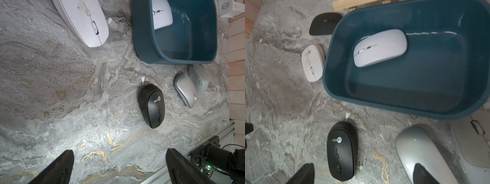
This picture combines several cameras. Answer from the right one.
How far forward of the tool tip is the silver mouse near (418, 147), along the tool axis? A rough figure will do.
Approximately 9 cm.
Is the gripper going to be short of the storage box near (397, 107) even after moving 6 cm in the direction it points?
Yes.
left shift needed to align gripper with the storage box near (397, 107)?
No.
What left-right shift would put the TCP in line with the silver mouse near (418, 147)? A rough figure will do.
8 cm to the right.
